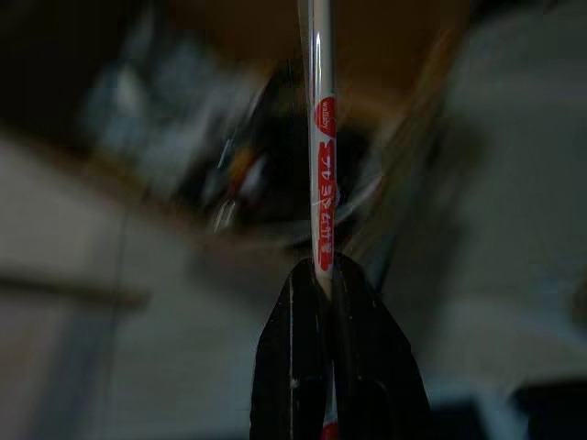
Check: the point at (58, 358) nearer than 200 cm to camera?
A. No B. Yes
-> B
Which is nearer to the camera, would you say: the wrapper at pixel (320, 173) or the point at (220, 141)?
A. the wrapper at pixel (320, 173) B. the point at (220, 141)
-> A
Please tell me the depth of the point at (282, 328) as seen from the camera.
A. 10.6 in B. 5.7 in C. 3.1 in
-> C
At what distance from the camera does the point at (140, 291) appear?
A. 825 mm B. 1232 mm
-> A
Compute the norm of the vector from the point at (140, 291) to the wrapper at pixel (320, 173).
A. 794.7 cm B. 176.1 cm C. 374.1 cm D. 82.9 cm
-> D
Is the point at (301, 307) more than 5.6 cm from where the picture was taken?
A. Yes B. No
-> A
